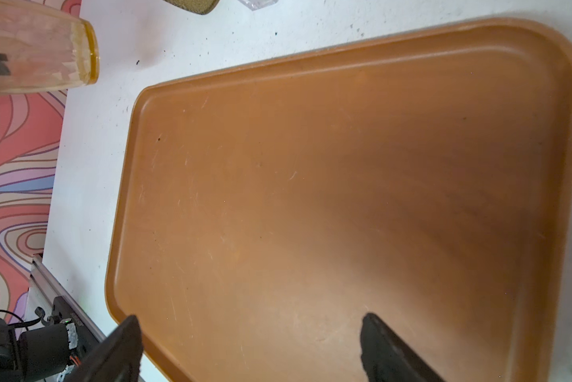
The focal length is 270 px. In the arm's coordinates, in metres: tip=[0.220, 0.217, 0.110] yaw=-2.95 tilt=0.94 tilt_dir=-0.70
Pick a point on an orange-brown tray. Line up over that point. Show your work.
Orange-brown tray: at (334, 186)
Going straight down, the gripper lands at: (343, 288)
Offset right in the image ~ 0.000 m
Offset up in the image ~ 0.059 m
Image right, in the arm's axes = (cos(yaw), sin(yaw)) = (cos(-2.95), sin(-2.95)) = (-0.982, -0.190)
Image up, in the arm's axes = (-sin(yaw), cos(yaw)) = (0.190, -0.982)
Move = offset right * image right + offset up * image up = 0.000 * (-0.982, -0.190) + 0.059 * (0.190, -0.982) = (0.011, -0.058) m
Goal = tip + move = (0.220, 0.217) + (0.011, -0.058) = (0.231, 0.159) m
Distance to move = sqrt(0.011**2 + (-0.058)**2) = 0.059 m
Lined up before the move (within 0.02 m)? 0.059 >= 0.02, so no
